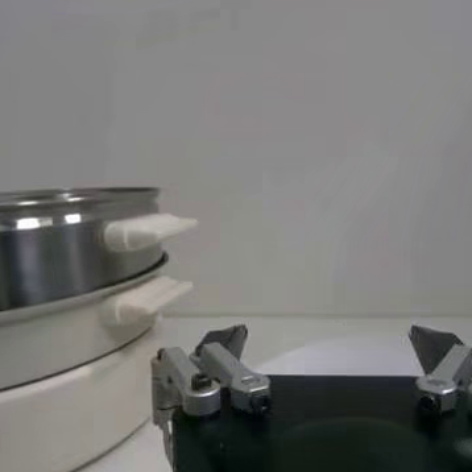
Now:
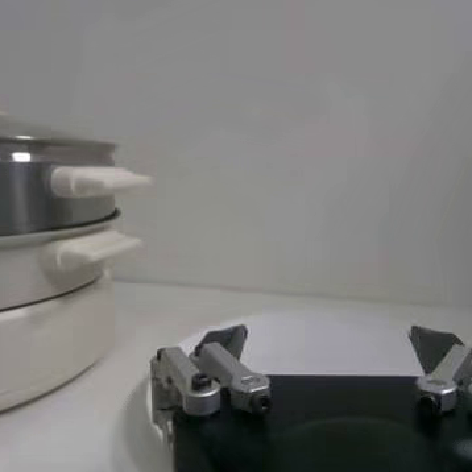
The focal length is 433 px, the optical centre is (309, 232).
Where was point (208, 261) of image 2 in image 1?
[253, 288]
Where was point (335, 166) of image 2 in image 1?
[374, 183]
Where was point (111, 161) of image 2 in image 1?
[156, 207]
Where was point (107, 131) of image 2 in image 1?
[144, 167]
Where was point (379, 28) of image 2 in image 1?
[408, 38]
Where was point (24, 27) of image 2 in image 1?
[59, 74]
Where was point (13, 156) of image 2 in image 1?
[66, 218]
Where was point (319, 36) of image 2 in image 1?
[347, 52]
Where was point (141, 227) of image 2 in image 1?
[185, 259]
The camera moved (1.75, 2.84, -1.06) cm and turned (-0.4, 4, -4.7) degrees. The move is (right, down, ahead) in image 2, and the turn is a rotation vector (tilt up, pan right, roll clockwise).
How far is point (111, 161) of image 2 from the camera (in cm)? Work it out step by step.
Match in image 1: (156, 207)
Lens distortion: small
Without the rotation = (156, 207) rotated by (0.4, -4, 4.7) degrees = (124, 189)
Shift in y = 189 − 161 = 28 px
Pixels from centre = 189 − 232 = -43 px
Depth = (focal length × move down − pixels from centre × move ahead) ÷ shift = (433 × 2.84 − (-43) × (-1.06)) ÷ 28 = (1229.72 − 45.58) ÷ 28 = 1184.14 ÷ 28 = 42.3 cm
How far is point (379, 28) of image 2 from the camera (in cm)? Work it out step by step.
Match in image 1: (408, 38)
Lens distortion: small
Without the rotation = (408, 38) rotated by (0.4, -4, 4.7) degrees = (392, 45)
Shift in y = 45 − 28 = 17 px
Pixels from centre = 45 − 232 = -187 px
Depth = (focal length × move down − pixels from centre × move ahead) ÷ shift = (433 × 2.84 − (-187) × (-1.06)) ÷ 17 = (1229.72 − 198.22) ÷ 17 = 1031.5 ÷ 17 = 60.7 cm
